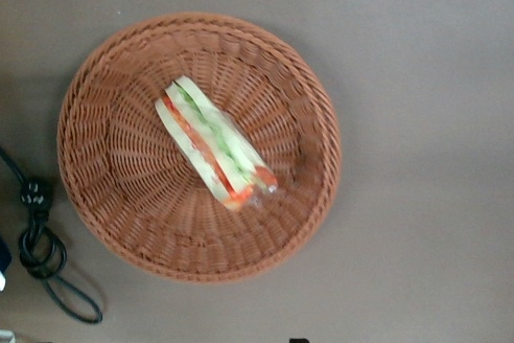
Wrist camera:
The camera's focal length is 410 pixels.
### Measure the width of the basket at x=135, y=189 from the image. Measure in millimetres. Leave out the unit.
289

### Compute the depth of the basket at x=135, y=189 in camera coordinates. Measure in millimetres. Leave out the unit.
481

